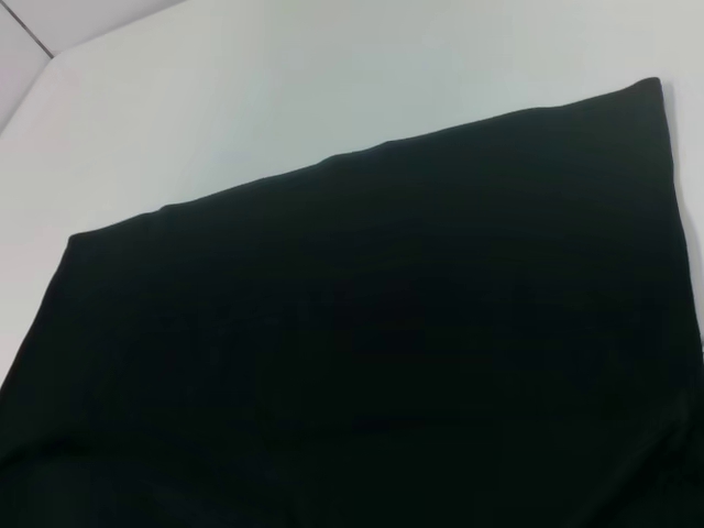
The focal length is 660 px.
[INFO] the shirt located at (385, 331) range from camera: 41 centimetres
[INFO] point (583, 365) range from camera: 34 centimetres
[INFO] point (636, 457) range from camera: 30 centimetres
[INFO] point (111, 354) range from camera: 52 centimetres
